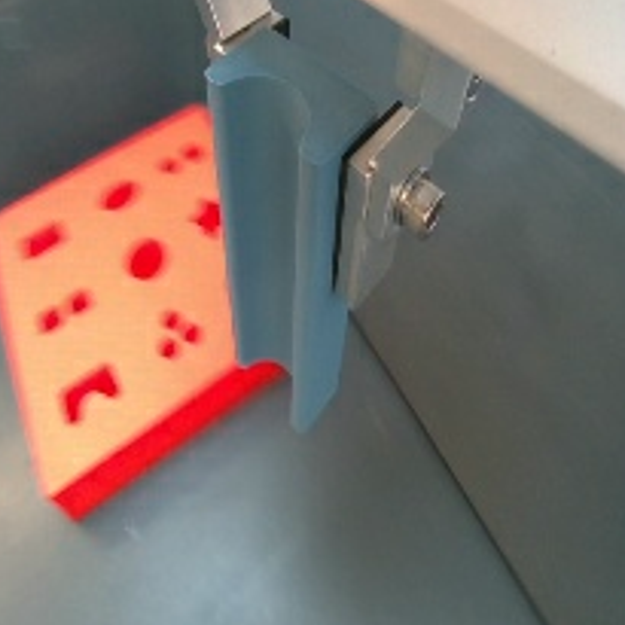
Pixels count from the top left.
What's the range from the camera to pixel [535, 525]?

Pixel [535, 525] lies at roughly 13.5 inches from the camera.

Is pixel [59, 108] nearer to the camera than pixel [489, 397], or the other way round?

Of pixel [59, 108] and pixel [489, 397], the one nearer the lens is pixel [489, 397].

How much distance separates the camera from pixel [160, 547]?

From where the picture was taken, pixel [160, 547] is about 14.1 inches away.

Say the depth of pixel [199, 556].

The distance between the lens and pixel [199, 556] is 14.0 inches.

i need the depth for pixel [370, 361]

From where the picture was taken, pixel [370, 361] is about 16.9 inches away.

